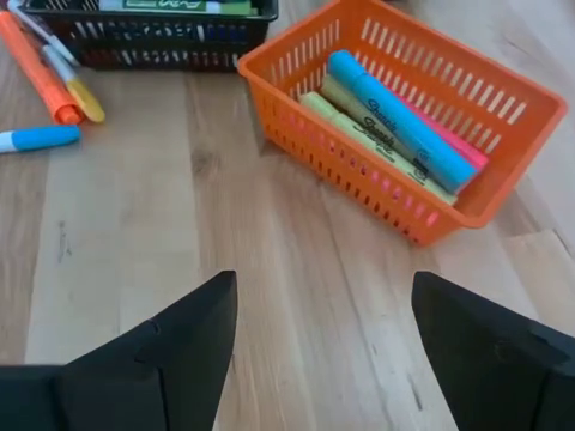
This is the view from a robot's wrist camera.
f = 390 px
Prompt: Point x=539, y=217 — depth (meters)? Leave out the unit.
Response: 0.241

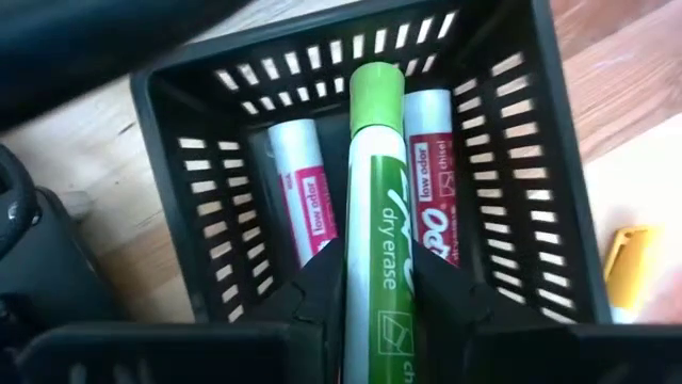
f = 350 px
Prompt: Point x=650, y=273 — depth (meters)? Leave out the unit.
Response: 0.155

